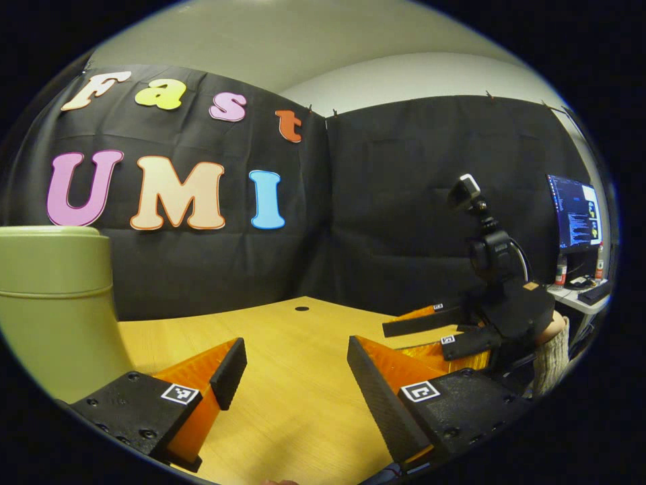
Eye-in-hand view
What depth would a depth sensor at the camera report for the pale wooden desktop near (297, 337)? [mm] Answer in JSON.
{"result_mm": 501}
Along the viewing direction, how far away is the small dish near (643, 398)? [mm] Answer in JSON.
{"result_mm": null}
how far apart the spot at (308, 285) and the spot at (387, 143)
[mm] Answer in JSON.
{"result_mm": 925}
